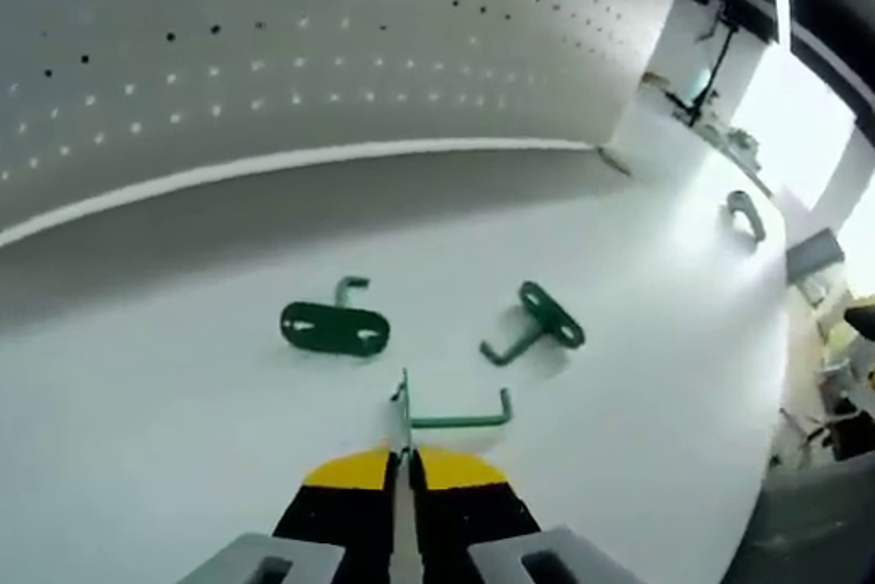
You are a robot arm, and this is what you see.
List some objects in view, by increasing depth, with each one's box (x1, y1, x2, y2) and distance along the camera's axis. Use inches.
yellow object: [418, 447, 508, 491], 3.5 in
yellow object: [303, 449, 389, 491], 3.6 in

